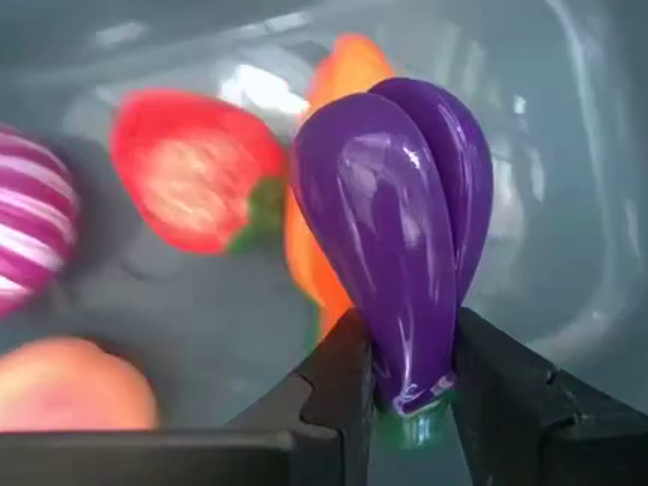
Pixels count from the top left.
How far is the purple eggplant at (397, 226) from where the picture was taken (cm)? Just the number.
8.3

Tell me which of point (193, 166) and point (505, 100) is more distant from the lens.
point (505, 100)

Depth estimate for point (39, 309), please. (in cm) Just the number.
16.9

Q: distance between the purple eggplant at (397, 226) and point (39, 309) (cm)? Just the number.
13.9

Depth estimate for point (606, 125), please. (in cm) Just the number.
15.8

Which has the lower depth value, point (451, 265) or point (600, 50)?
point (451, 265)

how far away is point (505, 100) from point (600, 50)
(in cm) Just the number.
3.4

